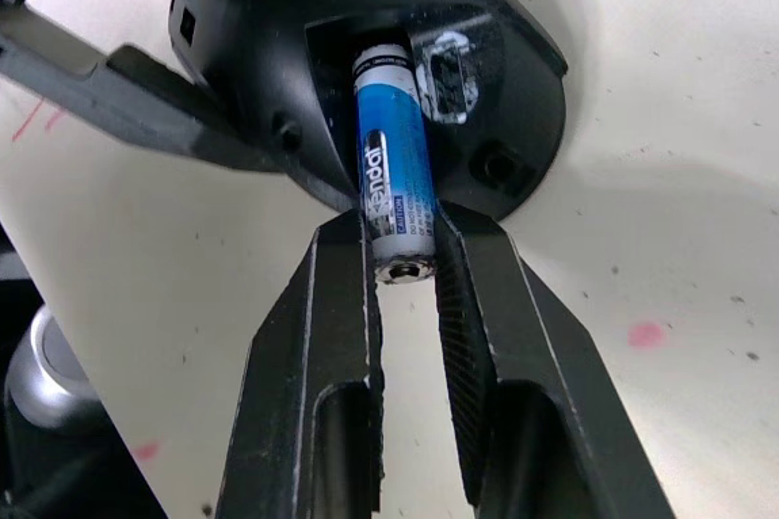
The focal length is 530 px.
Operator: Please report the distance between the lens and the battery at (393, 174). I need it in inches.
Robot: The camera is 4 in from the battery at (393, 174).
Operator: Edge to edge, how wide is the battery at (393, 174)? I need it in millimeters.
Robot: Around 13 mm across.
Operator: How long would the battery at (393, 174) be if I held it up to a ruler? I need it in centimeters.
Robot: I'd say 5 cm.
